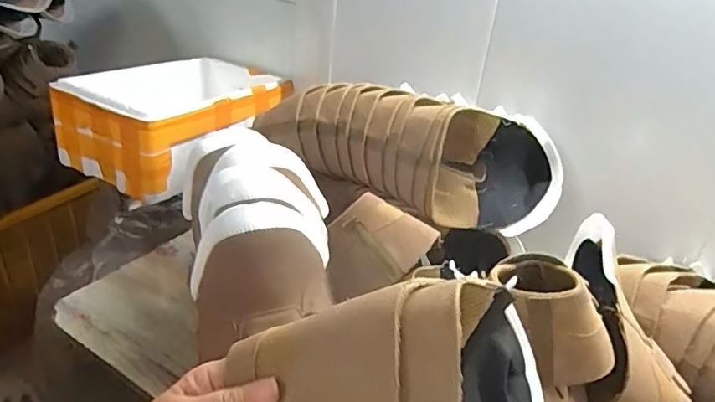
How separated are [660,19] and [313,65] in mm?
761

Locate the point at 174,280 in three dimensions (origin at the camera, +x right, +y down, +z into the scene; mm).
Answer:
(-295, 129, 855)

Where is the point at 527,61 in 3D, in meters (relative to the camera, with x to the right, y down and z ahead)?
(0.303, -0.249, 0.947)

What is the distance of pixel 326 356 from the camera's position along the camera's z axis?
291mm

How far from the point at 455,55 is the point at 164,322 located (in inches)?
32.85

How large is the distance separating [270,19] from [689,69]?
85.2cm

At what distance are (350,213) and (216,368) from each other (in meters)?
0.373

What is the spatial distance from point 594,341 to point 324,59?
95.1cm

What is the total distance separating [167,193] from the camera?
0.953m

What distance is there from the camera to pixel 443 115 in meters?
0.748

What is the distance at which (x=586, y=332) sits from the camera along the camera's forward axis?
1.716 ft

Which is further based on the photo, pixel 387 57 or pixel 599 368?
pixel 387 57

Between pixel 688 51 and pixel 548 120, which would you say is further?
pixel 548 120

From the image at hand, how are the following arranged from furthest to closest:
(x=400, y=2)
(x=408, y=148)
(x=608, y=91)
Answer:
1. (x=400, y=2)
2. (x=608, y=91)
3. (x=408, y=148)

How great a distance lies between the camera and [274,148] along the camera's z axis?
76.1 centimetres

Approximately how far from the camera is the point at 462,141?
0.815 meters

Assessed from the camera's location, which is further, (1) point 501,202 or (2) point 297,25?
(2) point 297,25

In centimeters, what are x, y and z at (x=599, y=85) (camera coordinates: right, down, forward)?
(42.5, -20.2, 92.9)

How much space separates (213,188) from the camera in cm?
65.5

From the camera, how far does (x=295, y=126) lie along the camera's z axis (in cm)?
84.8

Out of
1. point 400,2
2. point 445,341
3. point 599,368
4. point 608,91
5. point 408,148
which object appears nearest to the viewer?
point 445,341

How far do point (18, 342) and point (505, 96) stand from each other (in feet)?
4.297

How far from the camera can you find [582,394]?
60.1cm
